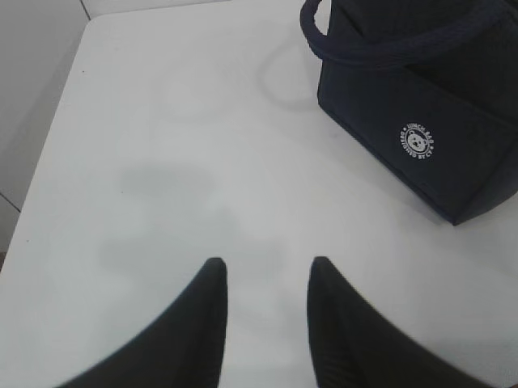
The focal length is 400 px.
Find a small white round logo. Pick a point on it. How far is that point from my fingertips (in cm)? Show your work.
Where the fingertips would meet: at (268, 298), depth ~ 12.0 cm
Small white round logo: at (416, 139), depth ~ 35.3 cm
Ahead = object depth - fingertip depth = 35.3 - 12.0 = 23.3 cm
Right of the fingertips ~ 13.6 cm
Down from the fingertips ~ -7.2 cm
Straight-line distance = sqrt(ahead**2 + right**2 + down**2) = sqrt(23.3**2 + 13.6**2 + (-7.2)**2) = 27.9 cm
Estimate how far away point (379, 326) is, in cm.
8.1
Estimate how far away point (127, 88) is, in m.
0.529
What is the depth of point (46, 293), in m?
0.378
